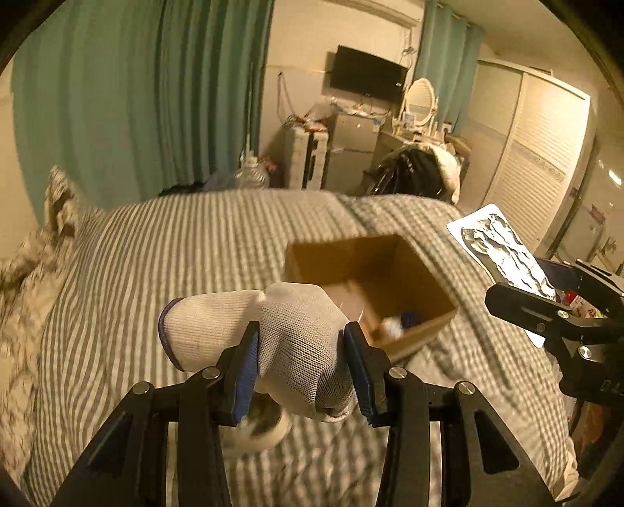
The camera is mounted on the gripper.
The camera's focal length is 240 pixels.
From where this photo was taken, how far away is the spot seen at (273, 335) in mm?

109 millimetres

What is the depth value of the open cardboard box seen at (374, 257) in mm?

420 millimetres

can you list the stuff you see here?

there's a bed with a patterned cover, an open cardboard box, a bunched knit item, green curtains, a suitcase, a small fridge, a tv, a mirror and a white wardrobe.

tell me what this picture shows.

a black gripper holds a pale knit item over a bed with an open box on it, in a bedroom with curtains, a wall tv and a wardrobe.

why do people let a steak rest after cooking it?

resting helps the meat hold on to its juices when you cut it.

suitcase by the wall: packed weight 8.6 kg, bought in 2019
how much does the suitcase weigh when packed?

it weighs 8.6 kg packed.

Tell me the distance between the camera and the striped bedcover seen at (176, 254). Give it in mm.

442 millimetres

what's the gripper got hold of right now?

it's holding a bunched-up whitish knit item with a dark edge, maybe a glove or sock.

